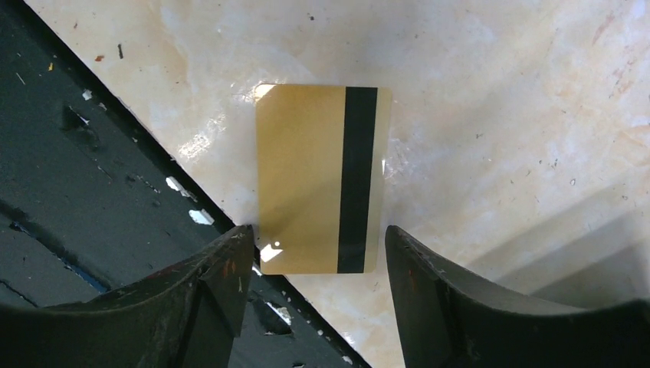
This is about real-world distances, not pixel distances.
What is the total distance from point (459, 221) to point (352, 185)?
0.054m

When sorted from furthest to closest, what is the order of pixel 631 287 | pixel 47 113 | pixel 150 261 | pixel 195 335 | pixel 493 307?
1. pixel 631 287
2. pixel 150 261
3. pixel 47 113
4. pixel 195 335
5. pixel 493 307

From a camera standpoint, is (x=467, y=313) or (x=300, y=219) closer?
(x=467, y=313)

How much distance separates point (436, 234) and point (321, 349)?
3.34 inches

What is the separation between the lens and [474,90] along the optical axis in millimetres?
134

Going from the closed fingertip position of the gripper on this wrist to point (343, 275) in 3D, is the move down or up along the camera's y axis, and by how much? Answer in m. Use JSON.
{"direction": "down", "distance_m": 0.022}

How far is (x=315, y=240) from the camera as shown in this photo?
15.2cm

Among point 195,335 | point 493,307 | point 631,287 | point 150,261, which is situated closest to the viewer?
point 493,307

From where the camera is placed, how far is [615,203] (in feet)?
0.508

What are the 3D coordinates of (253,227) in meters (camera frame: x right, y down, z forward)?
(-0.032, 0.018, 0.148)

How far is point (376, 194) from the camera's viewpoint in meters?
0.146

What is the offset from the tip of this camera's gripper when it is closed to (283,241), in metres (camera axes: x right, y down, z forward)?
(-0.015, 0.005, 0.003)

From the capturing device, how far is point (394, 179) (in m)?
0.145

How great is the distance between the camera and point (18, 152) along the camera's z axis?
129mm

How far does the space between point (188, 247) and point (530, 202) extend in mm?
158

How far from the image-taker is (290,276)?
0.519ft

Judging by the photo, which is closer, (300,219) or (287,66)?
(287,66)

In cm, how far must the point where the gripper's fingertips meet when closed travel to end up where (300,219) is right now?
0.9

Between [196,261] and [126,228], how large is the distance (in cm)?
6.4

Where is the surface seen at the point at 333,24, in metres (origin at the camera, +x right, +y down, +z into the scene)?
(0.003, -0.060, 0.123)

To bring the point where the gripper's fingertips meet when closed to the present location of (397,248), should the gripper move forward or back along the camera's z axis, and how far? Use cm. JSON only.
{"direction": "back", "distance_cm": 2.5}

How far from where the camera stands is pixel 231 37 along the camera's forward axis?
122 mm

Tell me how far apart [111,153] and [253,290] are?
0.086 m

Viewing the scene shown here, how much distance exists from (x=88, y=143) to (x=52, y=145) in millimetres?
13

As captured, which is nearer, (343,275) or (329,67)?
(329,67)

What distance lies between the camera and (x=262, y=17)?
0.395 ft

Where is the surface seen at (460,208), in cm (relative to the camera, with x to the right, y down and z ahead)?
(6.2, 1.0, 15.1)
